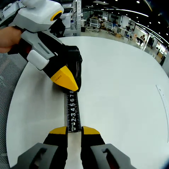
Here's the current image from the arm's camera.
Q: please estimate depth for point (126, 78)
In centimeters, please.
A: It's about 22.5cm away.
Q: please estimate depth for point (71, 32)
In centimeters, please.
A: It's about 87.8cm away.
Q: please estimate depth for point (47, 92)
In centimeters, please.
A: It's about 16.8cm away.
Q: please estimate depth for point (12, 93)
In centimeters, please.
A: It's about 16.2cm away.
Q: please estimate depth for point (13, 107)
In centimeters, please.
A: It's about 12.4cm away.
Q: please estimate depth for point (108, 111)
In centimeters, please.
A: It's about 15.4cm away.
